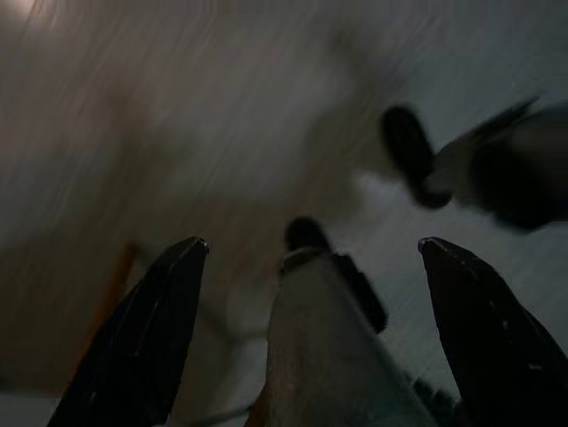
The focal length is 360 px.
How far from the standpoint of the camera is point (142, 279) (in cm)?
8.5

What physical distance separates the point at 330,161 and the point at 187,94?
0.810ft

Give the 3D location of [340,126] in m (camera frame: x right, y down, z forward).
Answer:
(0.091, -0.140, 0.582)

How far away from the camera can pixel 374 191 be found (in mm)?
608

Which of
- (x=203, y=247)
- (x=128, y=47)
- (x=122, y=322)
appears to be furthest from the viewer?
(x=128, y=47)

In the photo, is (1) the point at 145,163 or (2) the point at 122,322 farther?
(1) the point at 145,163

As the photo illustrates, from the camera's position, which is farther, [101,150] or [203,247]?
[101,150]

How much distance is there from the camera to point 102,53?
1.762 feet

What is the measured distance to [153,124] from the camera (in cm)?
55.4

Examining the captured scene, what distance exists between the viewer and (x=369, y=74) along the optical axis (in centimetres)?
57.5

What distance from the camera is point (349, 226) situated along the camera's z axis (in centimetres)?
61.0

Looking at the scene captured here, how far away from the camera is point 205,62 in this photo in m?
0.548

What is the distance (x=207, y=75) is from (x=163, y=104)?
0.266ft

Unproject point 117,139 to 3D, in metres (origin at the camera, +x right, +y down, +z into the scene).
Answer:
(-0.253, -0.113, 0.554)

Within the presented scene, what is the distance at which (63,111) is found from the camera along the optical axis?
54.2cm

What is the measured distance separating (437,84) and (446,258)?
0.584m

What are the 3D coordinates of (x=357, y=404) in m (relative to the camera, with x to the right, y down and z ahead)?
(0.026, 0.068, 0.129)

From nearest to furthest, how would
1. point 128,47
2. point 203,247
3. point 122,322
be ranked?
point 122,322 < point 203,247 < point 128,47

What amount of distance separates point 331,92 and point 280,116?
90 mm

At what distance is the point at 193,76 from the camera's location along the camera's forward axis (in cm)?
55.0

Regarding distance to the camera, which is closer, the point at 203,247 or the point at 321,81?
the point at 203,247

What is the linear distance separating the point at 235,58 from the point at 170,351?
543 mm

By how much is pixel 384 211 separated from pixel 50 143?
1.761 feet
